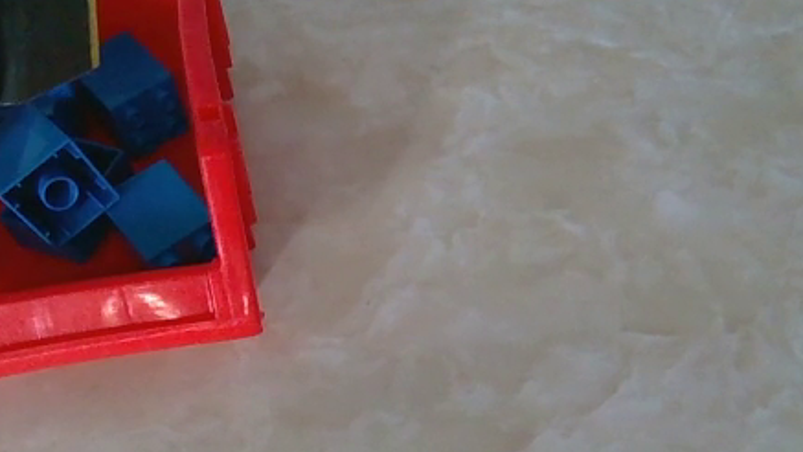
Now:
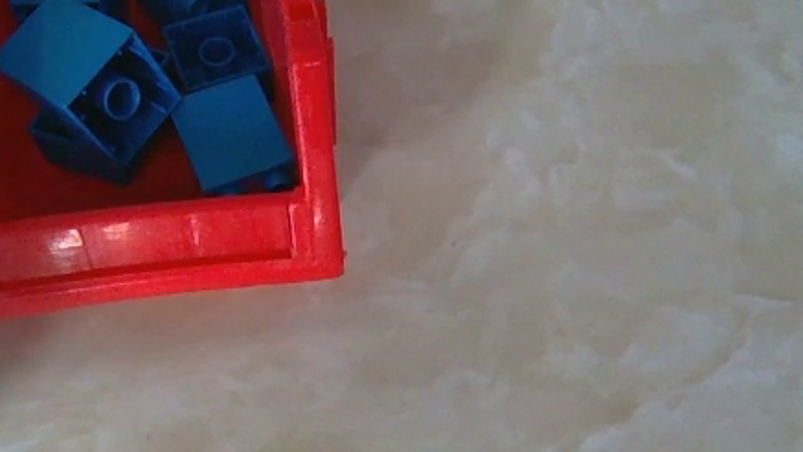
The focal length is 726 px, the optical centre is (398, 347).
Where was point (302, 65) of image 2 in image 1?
[209, 158]
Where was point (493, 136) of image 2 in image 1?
[403, 208]
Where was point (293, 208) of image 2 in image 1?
[212, 276]
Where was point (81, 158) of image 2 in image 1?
[38, 246]
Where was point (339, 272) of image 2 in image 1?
[257, 330]
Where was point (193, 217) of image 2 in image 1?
[127, 289]
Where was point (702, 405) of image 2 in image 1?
[593, 432]
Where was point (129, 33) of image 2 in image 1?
[67, 139]
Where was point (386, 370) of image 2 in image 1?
[308, 416]
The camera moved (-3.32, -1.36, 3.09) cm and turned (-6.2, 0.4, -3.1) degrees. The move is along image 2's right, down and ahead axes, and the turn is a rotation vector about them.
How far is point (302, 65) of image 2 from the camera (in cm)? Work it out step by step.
Same point in image 1: (209, 158)
Lens distortion: small
Corrected for the turn = (209, 158) rotated by (6.2, -0.4, 3.1) degrees = (210, 60)
Disparity in x = 210 - 302 = -92 px
Pixels from centre = 210 - 398 = -188 px
Depth = (focal length × move right - pixels from centre × move ahead) / disparity = (726 × (-3.32) - (-188) × 3.09) / (-92) = (-2410.32 - (-580.92)) / (-92) = -1829.4 / (-92) = 19.9 cm
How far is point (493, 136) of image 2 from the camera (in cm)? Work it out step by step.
Same point in image 1: (403, 208)
Lens distortion: small
Corrected for the turn = (403, 208) rotated by (6.2, -0.4, 3.1) degrees = (408, 125)
Disparity in x = 408 - 493 = -85 px
Pixels from centre = 408 - 398 = 10 px
Depth = (focal length × move right - pixels from centre × move ahead) / disparity = (726 × (-3.32) - 10 × 3.09) / (-85) = (-2410.32 - 30.9) / (-85) = -2441.22 / (-85) = 28.7 cm
